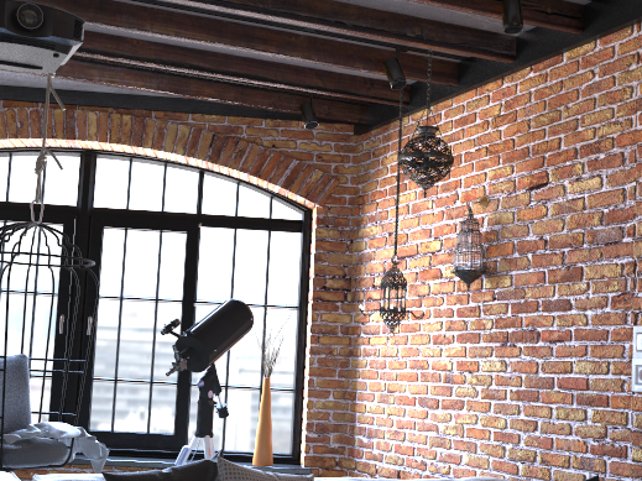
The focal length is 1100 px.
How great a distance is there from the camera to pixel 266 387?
6659 millimetres

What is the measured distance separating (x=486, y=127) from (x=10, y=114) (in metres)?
2.92

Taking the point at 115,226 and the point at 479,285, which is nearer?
the point at 479,285

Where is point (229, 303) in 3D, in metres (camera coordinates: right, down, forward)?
(-0.50, 0.35, 5.98)

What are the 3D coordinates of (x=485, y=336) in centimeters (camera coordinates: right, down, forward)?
(80, 47, 535)

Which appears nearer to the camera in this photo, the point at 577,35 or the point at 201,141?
the point at 577,35

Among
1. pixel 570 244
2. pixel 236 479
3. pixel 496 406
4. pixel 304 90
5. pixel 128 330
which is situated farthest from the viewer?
pixel 128 330

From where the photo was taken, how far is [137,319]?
43927 mm

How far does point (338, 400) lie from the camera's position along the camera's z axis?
6.67 m

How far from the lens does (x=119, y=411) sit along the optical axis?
43397 millimetres

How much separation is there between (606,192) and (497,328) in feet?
3.13

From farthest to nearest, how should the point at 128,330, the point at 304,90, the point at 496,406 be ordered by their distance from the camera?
the point at 128,330 > the point at 304,90 > the point at 496,406

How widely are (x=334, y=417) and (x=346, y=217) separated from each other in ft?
4.04

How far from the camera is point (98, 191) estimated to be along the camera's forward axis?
44261 mm

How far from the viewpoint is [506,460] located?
5.10 meters

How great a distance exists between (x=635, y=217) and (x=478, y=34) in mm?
1254

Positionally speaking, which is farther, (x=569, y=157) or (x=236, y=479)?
(x=569, y=157)

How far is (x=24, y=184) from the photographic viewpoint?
1717 inches

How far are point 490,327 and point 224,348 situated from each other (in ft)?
4.64

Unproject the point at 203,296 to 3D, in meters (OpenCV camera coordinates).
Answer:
(-4.77, 2.26, 44.34)

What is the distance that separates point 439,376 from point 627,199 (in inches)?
63.3

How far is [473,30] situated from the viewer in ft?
17.0

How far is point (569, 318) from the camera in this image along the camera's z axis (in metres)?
4.77
